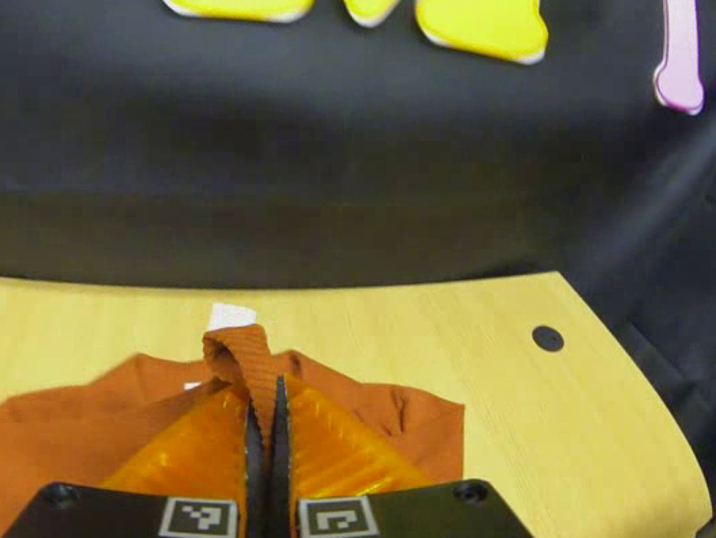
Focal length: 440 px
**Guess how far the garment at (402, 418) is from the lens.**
0.401 metres

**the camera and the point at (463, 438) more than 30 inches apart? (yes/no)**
no

